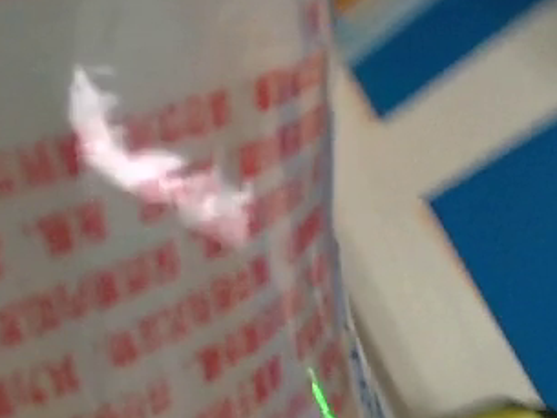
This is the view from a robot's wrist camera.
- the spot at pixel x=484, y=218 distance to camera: 85.6cm
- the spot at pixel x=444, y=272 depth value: 87.5cm
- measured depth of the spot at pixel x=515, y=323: 82.6cm
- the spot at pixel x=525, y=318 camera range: 82.3cm
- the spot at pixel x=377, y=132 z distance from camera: 93.7cm
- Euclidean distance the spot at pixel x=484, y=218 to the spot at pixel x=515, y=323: 12.3cm
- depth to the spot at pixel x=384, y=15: 92.8cm
